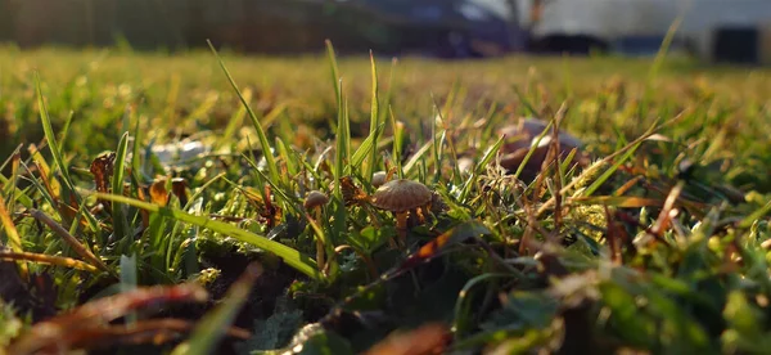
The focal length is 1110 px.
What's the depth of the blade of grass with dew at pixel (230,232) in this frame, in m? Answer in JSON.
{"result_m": 0.301}

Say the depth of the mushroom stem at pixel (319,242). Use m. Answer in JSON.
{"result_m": 0.303}

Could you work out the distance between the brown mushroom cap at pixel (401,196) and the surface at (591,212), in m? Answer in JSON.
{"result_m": 0.063}

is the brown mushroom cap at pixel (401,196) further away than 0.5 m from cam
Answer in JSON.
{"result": false}

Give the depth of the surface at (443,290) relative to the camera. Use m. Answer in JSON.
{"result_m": 0.300}

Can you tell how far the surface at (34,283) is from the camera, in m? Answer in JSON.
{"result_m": 0.296}

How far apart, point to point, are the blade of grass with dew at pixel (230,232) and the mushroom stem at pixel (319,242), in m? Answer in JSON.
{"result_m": 0.024}

